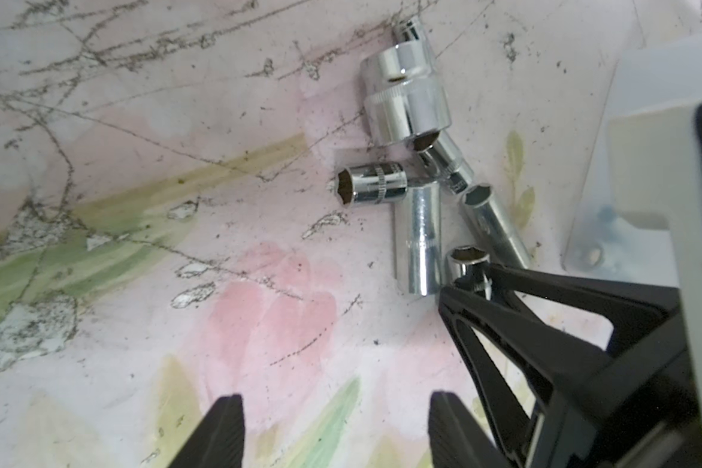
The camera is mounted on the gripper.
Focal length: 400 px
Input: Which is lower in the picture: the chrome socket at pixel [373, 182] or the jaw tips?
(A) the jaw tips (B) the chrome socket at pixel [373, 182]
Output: A
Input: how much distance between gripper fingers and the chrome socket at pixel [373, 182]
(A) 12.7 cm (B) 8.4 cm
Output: B
